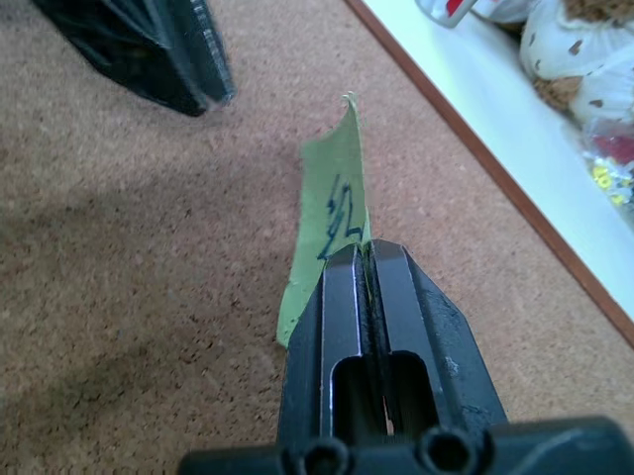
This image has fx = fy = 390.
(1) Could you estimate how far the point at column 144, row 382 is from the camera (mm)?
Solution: 104
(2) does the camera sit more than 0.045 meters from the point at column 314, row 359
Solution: Yes.
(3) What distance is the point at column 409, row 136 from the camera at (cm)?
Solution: 22.7
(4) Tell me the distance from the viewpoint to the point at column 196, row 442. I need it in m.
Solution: 0.103
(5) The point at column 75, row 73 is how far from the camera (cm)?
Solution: 13.9
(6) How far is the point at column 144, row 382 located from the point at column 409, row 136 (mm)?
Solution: 187
